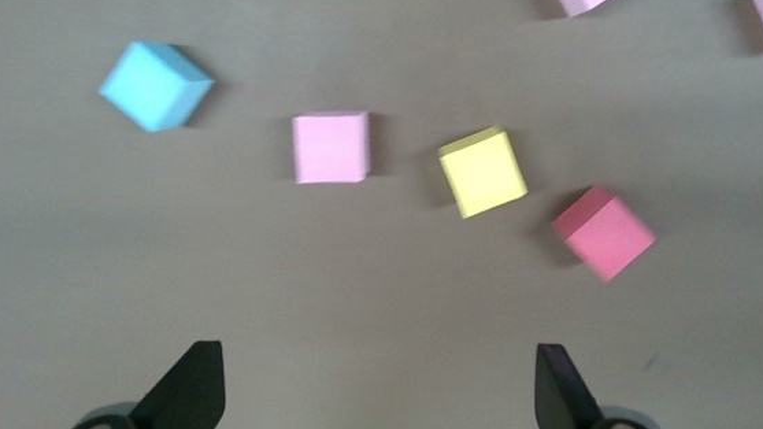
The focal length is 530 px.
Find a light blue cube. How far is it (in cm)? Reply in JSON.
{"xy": [154, 84], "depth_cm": 48.6}
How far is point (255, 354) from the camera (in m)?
0.606
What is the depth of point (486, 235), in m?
0.568
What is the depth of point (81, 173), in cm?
56.9
